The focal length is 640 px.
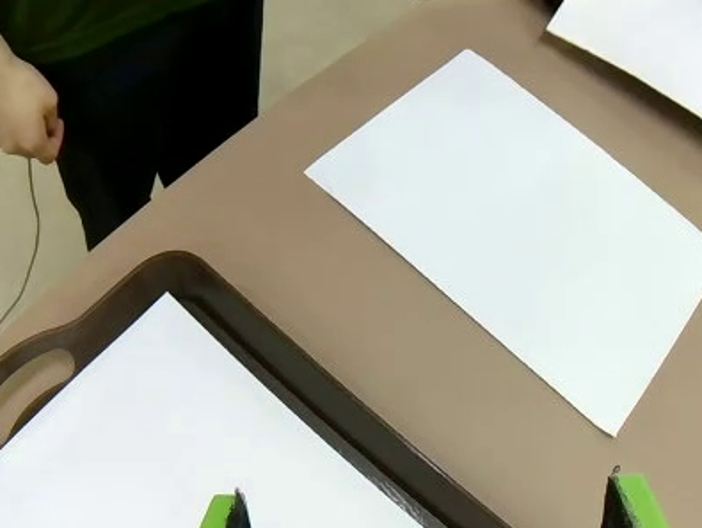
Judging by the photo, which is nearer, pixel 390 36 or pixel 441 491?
pixel 441 491

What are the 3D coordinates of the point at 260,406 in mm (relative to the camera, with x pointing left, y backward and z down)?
(57, -388, 87)

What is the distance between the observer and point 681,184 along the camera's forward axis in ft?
1.728

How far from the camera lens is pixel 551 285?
1.509ft

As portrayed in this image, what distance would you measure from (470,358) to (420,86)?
0.794ft

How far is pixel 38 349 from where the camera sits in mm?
364

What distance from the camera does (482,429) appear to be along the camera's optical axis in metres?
0.404

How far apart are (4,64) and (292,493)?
40.5cm

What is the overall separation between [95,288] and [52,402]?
0.084 m

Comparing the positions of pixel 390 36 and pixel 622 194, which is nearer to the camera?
pixel 622 194

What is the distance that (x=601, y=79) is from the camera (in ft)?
1.881

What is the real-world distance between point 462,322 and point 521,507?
13.2 cm

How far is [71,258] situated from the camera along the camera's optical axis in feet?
4.445

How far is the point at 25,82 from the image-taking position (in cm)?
47.7

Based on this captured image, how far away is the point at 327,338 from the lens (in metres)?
0.420

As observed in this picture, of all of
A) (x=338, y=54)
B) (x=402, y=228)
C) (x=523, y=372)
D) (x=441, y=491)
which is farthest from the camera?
(x=338, y=54)

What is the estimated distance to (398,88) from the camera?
529mm

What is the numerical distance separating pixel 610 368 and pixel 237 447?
0.266 metres

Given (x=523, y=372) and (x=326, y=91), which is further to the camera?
(x=326, y=91)

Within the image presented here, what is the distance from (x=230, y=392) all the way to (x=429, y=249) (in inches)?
6.85

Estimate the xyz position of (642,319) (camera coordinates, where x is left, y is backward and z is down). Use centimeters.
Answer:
(-22.3, -45.7, 4.1)

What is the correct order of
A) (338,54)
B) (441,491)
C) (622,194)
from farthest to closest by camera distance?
(338,54) > (622,194) > (441,491)

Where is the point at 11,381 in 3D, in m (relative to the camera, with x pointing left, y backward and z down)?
(0.213, -0.360, 0.070)
